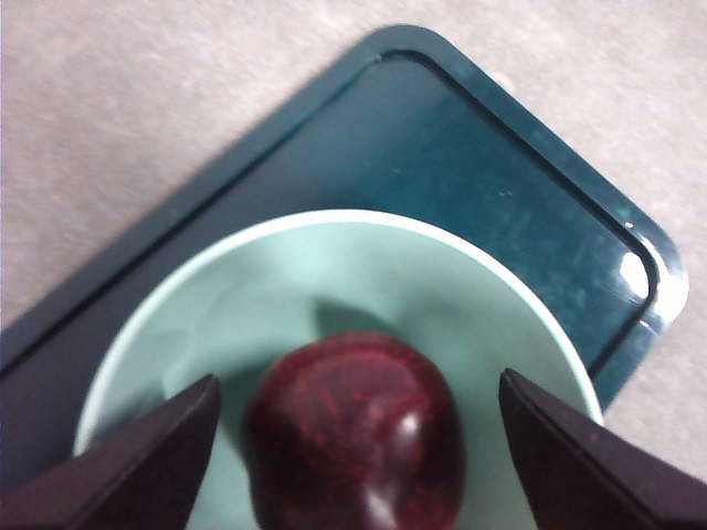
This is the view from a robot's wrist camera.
shift to point the fingers at the teal bowl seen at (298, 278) = Left: 2.0 centimeters; up: 1.4 centimeters
the teal bowl ahead of fingertips along the gripper's pointing direction = 3.6 centimeters
